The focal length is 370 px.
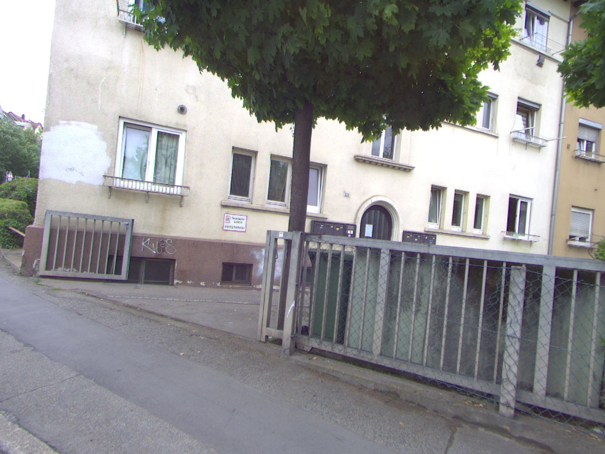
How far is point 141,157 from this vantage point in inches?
298

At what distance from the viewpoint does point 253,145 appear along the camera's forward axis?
8227 mm

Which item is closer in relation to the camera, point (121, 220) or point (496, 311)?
point (496, 311)

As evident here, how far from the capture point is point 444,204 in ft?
34.0

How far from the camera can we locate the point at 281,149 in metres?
8.47

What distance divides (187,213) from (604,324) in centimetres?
690

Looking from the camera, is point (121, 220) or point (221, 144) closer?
point (121, 220)

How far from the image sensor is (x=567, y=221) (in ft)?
40.3

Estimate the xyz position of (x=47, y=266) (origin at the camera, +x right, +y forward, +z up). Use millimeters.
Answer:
(-4460, 6745, -664)

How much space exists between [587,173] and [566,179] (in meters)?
1.15

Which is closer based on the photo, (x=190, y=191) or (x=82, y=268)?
(x=82, y=268)

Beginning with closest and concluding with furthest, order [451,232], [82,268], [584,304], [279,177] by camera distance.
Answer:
[584,304], [82,268], [279,177], [451,232]

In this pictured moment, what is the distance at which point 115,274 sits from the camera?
284 inches

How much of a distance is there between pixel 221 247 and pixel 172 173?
5.69 feet

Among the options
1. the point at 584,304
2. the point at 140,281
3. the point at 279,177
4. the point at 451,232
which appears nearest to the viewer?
the point at 584,304

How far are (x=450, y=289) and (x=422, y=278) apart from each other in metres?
0.25

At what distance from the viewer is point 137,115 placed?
7.35m

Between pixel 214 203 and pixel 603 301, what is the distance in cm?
674

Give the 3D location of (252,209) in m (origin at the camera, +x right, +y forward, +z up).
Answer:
(-1.07, 8.20, 0.36)

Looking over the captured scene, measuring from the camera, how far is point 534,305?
287 cm

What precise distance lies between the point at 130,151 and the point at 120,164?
1.17ft

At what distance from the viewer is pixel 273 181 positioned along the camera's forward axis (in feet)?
28.5

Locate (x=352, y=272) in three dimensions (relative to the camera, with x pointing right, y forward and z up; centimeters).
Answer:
(53, 391, -47)
